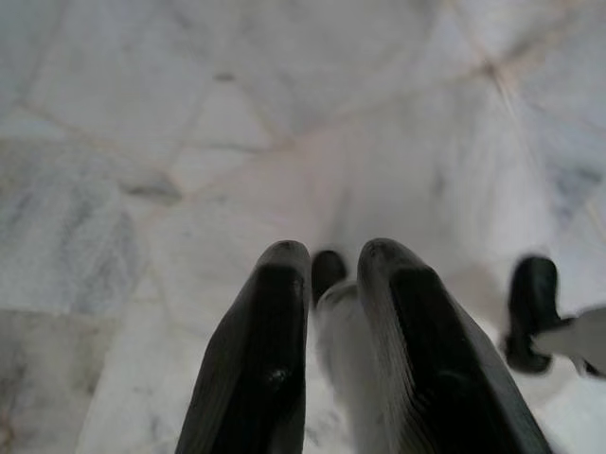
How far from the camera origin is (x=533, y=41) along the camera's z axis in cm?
65.5

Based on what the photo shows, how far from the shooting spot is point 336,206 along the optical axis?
668 mm

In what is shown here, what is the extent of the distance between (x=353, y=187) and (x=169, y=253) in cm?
34.7

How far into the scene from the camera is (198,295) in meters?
0.684

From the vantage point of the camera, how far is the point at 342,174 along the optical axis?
668 mm

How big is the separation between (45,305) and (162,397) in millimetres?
275

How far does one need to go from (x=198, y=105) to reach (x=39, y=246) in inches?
15.53

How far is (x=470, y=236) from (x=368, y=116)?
0.885ft

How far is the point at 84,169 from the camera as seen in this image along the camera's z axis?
0.714 m

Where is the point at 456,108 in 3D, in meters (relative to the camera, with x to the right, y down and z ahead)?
(0.259, -0.203, 0.659)

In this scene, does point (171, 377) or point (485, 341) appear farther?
point (171, 377)

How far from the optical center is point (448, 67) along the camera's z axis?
66.1 centimetres

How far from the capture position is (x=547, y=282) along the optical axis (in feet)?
1.881

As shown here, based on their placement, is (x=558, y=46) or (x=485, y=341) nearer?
(x=485, y=341)

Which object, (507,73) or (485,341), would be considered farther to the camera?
(507,73)

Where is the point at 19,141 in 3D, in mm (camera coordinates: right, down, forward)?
(-566, -168, 753)

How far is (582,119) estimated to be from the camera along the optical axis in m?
0.646

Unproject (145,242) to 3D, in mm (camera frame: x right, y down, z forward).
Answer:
(-291, 29, 693)

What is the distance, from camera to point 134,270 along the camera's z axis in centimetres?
69.3

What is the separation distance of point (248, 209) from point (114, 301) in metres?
0.298

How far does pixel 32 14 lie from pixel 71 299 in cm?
65.8
